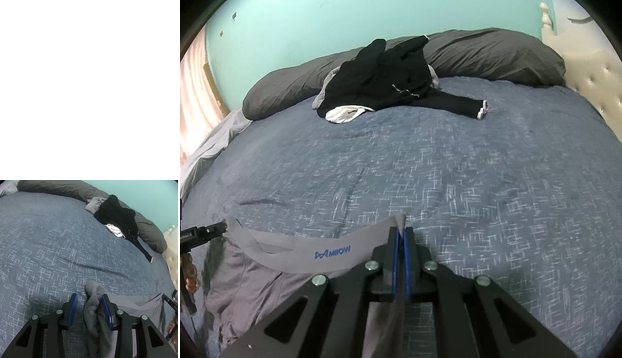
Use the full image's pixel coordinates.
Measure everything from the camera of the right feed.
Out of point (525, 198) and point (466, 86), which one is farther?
point (466, 86)

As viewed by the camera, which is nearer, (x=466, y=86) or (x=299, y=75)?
(x=466, y=86)

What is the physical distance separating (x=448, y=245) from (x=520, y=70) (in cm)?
71.8

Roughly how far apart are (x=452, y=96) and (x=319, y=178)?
34.5 centimetres

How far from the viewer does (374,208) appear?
0.192m

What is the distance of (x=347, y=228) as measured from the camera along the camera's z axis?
7.07 inches

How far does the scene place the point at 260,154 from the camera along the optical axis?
36.6 cm

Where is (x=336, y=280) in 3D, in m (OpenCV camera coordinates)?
(-0.030, 0.043, 0.068)

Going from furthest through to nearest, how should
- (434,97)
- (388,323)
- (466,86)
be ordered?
(466,86), (434,97), (388,323)

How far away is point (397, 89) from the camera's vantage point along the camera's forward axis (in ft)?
1.360

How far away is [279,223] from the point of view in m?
0.195

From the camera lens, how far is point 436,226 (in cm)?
16.5

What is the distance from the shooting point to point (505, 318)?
0.044m

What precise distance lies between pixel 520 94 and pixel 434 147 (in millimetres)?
436

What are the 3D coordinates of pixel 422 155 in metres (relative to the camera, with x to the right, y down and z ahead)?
(0.033, -0.050, 0.245)

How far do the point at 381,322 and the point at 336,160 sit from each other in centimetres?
24.7

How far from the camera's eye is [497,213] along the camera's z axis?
0.161 m
